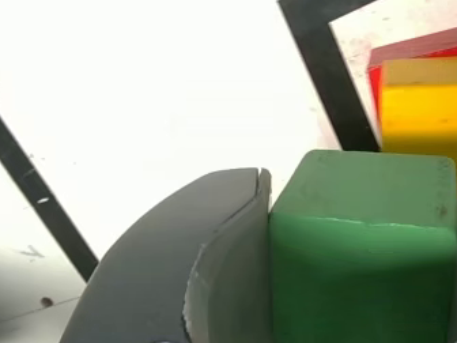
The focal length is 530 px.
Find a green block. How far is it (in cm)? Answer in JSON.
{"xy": [362, 222], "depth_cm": 10.5}
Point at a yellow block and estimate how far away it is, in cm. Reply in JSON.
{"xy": [444, 106], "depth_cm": 16.5}
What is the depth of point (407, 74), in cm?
17.7
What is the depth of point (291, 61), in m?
0.250
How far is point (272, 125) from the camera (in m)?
0.267
